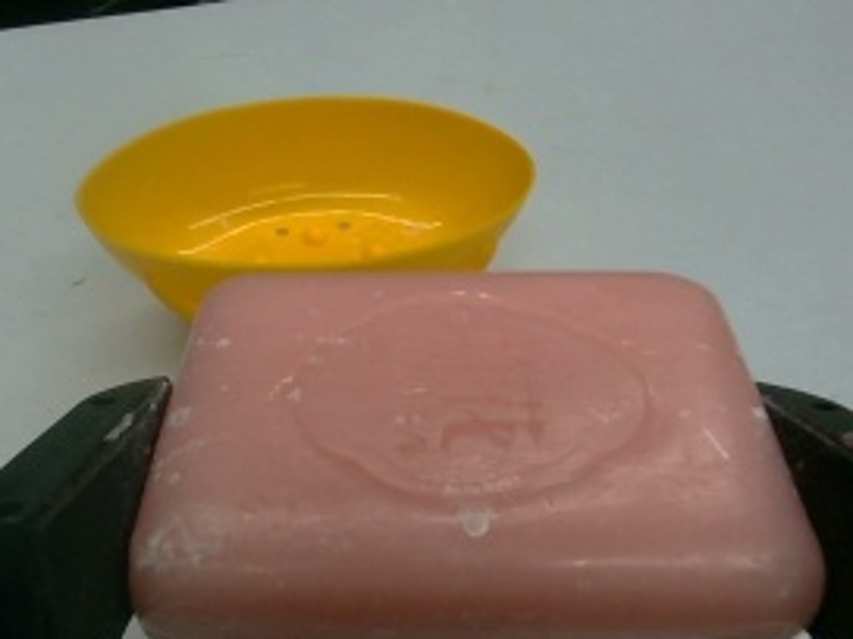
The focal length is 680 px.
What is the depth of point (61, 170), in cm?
27.5
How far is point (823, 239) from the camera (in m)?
0.269
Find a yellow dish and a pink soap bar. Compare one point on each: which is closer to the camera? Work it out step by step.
Yellow dish: pixel (321, 183), depth ≈ 22.4 cm
Pink soap bar: pixel (468, 483), depth ≈ 7.4 cm
Comparison: 7.4 < 22.4
Closer to the camera: pink soap bar
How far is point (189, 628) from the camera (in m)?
0.071
